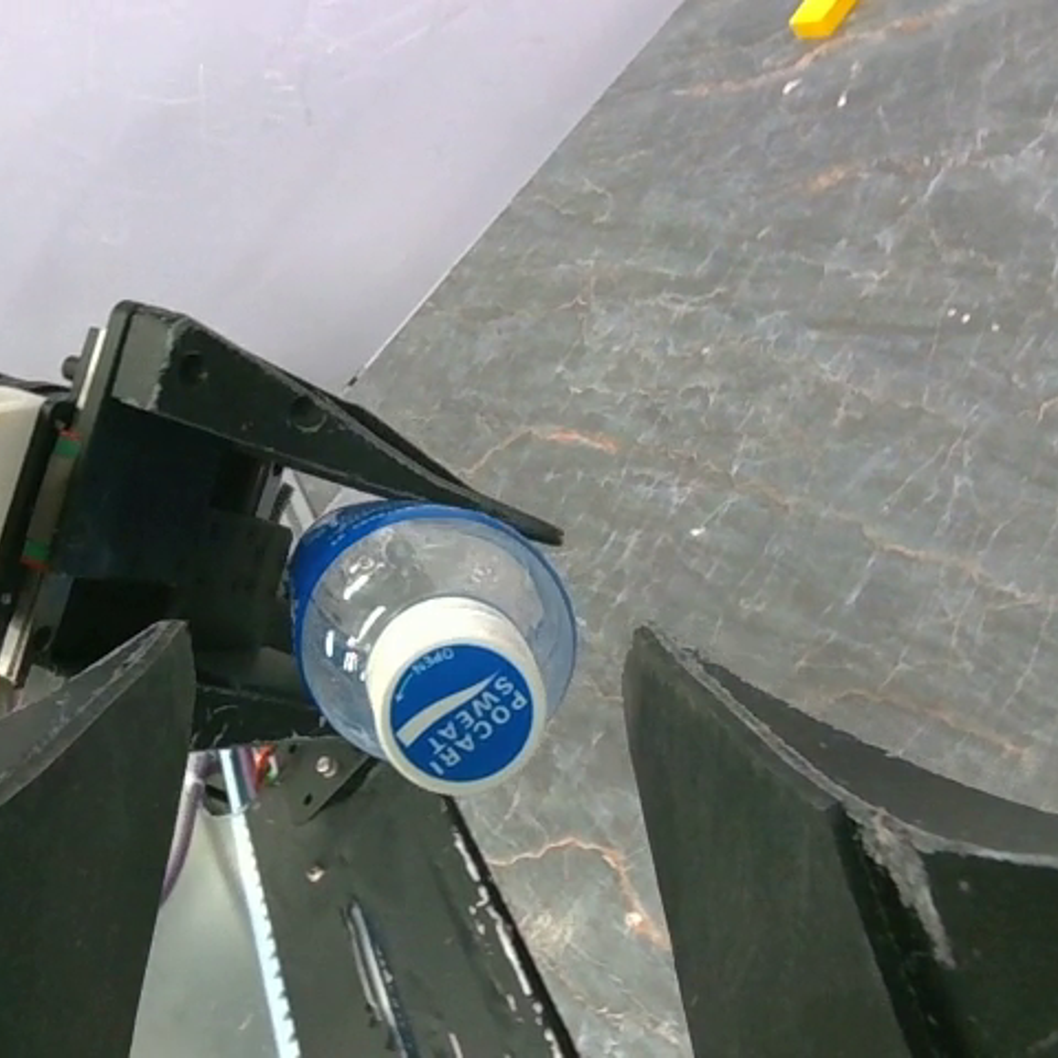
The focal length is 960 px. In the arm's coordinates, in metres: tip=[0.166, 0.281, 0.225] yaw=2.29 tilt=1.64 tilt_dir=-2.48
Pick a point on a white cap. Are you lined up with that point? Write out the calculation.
White cap: at (452, 673)
Going straight down, the gripper lands at: (468, 680)
Offset right in the picture ≈ -0.002 m
Offset up in the picture ≈ 0.002 m
Picture right, in the arm's axes = (cos(yaw), sin(yaw)) = (cos(2.29), sin(2.29)) = (-0.659, 0.752)
Picture up, in the arm's axes = (-sin(yaw), cos(yaw)) = (-0.752, -0.659)
Move = offset right × picture right + offset up × picture up = -0.002 × (-0.659, 0.752) + 0.002 × (-0.752, -0.659) = (0.000, -0.003) m
Target = tip + move = (0.166, 0.281) + (0.000, -0.003) = (0.166, 0.278) m
Length of the move = √(0.000² + (-0.003)²) = 0.003 m
Lined up (within 0.02 m)? 0.003 < 0.02, so yes
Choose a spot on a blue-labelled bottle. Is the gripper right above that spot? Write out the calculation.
Blue-labelled bottle: at (433, 607)
Going straight down, the gripper lands at: (468, 680)
Offset right in the picture ≈ -0.006 m
Offset up in the picture ≈ 0.019 m
Picture right, in the arm's axes = (cos(yaw), sin(yaw)) = (cos(2.29), sin(2.29)) = (-0.659, 0.752)
Picture up, in the arm's axes = (-sin(yaw), cos(yaw)) = (-0.752, -0.659)
Move = offset right × picture right + offset up × picture up = -0.006 × (-0.659, 0.752) + 0.019 × (-0.752, -0.659) = (-0.010, -0.017) m
Target = tip + move = (0.166, 0.281) + (-0.010, -0.017) = (0.156, 0.264) m
Length of the move = √((-0.010)² + (-0.017)²) = 0.01972 m
Lined up (within 0.02 m)? 0.01972 < 0.02, so yes
